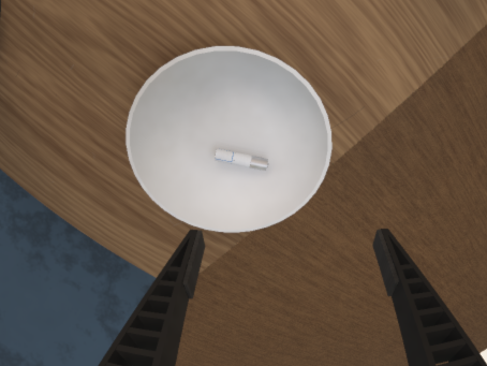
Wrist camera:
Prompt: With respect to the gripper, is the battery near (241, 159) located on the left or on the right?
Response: left

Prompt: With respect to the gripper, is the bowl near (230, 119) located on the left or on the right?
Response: left

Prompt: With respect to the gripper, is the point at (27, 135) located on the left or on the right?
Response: left

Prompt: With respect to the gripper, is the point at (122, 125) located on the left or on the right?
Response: left

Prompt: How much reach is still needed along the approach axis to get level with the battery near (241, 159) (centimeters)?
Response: around 12.7 cm

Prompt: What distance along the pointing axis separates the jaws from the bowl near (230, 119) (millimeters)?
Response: around 137 mm

